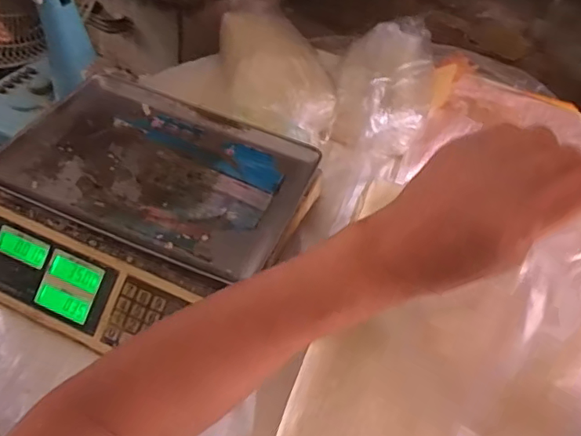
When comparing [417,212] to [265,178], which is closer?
[417,212]

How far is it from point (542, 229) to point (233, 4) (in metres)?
0.849

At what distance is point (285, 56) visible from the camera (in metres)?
0.728

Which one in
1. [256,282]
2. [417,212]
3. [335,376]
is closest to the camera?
[417,212]

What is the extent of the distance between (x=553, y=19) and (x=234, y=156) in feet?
3.089

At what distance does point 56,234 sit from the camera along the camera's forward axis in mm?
571

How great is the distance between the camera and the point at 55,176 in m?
0.589

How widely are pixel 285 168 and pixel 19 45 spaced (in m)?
0.536

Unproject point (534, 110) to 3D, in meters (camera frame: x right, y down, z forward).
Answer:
(0.408, -0.181, 0.883)

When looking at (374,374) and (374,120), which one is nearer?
(374,374)

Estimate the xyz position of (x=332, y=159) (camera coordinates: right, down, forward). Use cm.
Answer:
(6.2, -8.6, 77.4)

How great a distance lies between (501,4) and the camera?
4.105ft

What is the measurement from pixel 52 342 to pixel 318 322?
0.383m

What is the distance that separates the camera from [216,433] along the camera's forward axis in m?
0.525

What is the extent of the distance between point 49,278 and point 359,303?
0.407 meters

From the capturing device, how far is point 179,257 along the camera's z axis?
0.548 meters

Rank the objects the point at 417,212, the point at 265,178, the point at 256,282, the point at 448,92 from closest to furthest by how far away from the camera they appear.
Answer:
the point at 417,212, the point at 256,282, the point at 265,178, the point at 448,92

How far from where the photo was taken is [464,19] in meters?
1.303

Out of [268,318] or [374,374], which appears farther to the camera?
[374,374]

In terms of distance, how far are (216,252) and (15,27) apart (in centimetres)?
57.1

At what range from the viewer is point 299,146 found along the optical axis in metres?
0.655

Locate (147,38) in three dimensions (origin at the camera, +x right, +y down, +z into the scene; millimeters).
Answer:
(-262, -329, 967)

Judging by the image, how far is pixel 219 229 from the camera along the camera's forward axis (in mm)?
575
